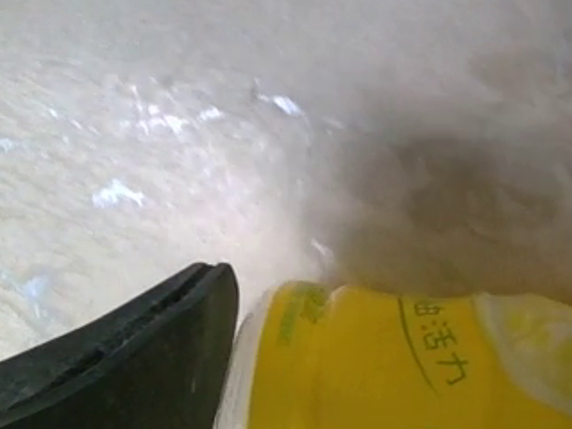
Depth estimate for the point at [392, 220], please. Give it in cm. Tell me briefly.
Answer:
Measured from the camera, the point at [392, 220] is 19.0cm away.
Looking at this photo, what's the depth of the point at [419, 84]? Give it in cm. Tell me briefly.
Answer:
In this image, the depth of the point at [419, 84] is roughly 17.7cm.
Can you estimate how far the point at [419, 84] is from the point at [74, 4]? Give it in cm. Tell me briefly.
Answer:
The point at [419, 84] lies at a distance from the point at [74, 4] of about 8.5cm.
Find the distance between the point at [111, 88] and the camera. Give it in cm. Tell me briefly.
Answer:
From the lens, the point at [111, 88] is about 19.9cm away.
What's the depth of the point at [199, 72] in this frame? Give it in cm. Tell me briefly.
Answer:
The camera is separated from the point at [199, 72] by 19.1cm.
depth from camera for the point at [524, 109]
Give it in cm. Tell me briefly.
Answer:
The depth of the point at [524, 109] is 17.1cm.
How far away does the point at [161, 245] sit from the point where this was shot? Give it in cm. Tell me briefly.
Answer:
The point at [161, 245] is at a depth of 21.0cm.
